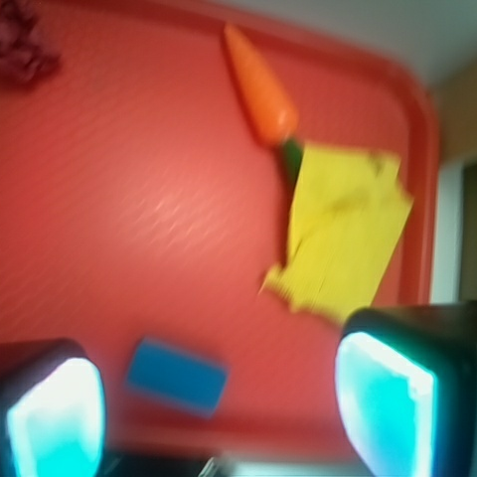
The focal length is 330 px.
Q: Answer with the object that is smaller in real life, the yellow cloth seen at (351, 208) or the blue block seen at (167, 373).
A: The blue block
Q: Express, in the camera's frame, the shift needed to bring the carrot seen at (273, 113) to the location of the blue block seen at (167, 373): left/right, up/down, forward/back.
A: Left by 2.8 in; down by 6.8 in; back by 0.6 in
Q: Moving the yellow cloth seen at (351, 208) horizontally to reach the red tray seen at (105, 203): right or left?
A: Left
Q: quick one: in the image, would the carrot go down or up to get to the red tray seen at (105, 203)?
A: Down
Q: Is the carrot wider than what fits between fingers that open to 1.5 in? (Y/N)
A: N
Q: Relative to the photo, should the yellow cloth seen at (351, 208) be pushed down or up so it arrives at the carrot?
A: Up
